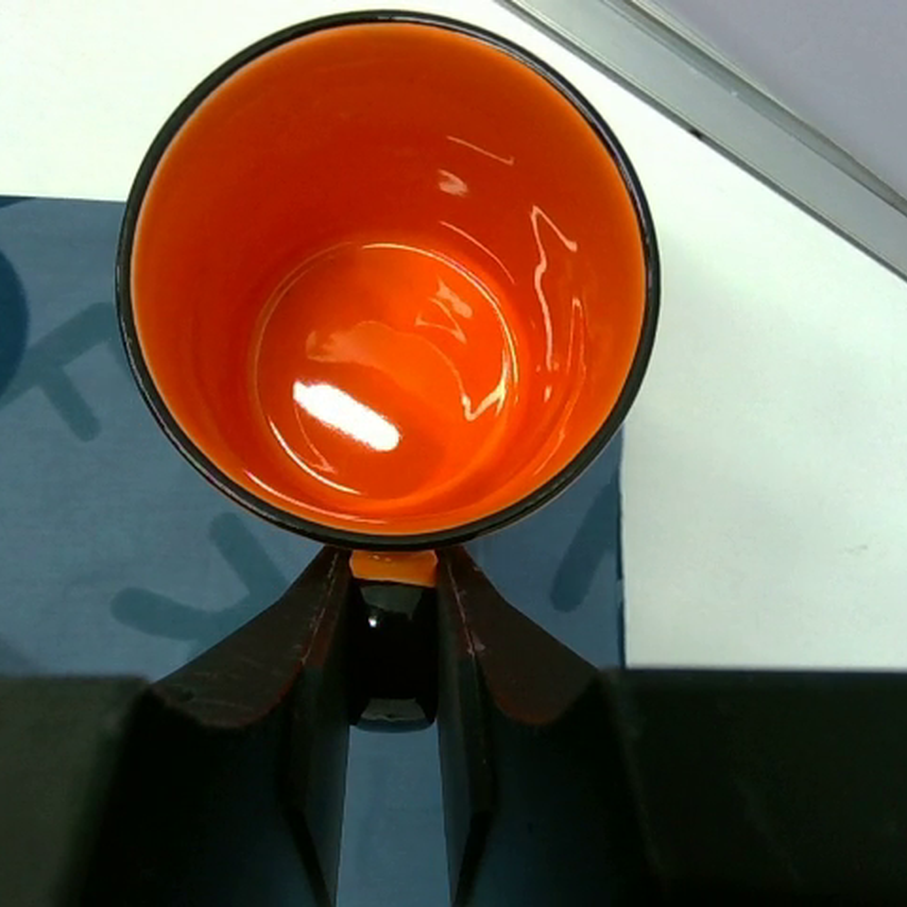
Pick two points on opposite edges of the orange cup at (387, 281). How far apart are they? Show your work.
True size ≈ 8.3 cm
Endpoints: (118, 281), (656, 281)
Size in the image = 656 − 118 = 538 px
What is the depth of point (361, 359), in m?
0.155
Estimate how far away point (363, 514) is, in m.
0.146
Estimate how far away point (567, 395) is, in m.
0.136
